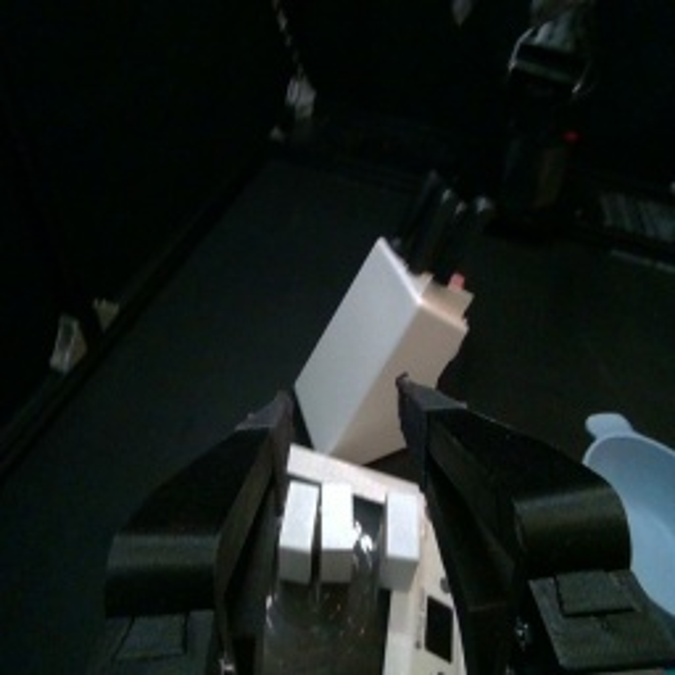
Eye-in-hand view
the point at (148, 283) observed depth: 0.465 meters
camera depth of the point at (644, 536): 0.334 meters
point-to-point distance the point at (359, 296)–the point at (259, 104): 0.438 meters
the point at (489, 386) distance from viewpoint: 0.428 meters
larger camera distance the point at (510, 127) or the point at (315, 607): the point at (510, 127)
